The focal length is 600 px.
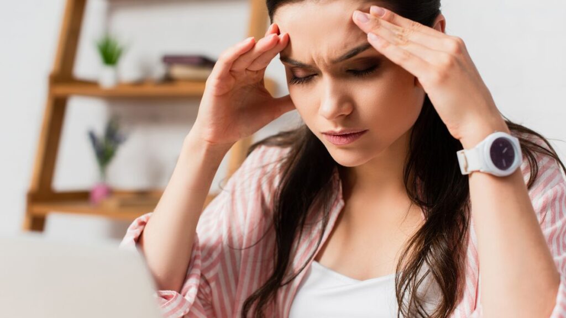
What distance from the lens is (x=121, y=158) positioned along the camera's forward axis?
2600mm

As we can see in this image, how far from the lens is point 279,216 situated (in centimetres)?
126

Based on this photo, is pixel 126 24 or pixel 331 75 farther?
pixel 126 24

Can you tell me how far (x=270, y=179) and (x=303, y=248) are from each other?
7.4 inches

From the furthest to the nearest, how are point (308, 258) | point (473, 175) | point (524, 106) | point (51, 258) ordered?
point (524, 106), point (308, 258), point (473, 175), point (51, 258)

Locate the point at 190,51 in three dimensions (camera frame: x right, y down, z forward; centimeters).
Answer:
(-38, -44, 245)

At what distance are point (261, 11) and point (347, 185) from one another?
37.2 inches

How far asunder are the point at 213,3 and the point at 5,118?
46.9 inches

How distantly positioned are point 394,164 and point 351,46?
33 centimetres

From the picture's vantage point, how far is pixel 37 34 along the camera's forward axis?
2.77 metres

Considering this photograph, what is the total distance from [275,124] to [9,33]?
144cm

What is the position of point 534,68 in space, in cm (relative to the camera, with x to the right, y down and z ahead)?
(67, -24, 160)

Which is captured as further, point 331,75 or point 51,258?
point 331,75

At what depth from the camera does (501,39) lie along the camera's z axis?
1625mm

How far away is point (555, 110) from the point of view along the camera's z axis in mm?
1562

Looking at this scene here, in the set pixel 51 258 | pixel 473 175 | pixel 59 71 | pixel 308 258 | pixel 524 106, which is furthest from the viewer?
pixel 59 71

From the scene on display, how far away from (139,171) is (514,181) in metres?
1.97

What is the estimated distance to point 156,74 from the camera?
8.31 ft

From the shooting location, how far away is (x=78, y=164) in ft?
8.93

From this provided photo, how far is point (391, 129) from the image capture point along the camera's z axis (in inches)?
38.4

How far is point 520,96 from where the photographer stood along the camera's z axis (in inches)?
63.4

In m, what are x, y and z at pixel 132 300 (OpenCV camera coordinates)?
(-0.13, 0.12, 0.52)

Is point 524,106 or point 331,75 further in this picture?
point 524,106
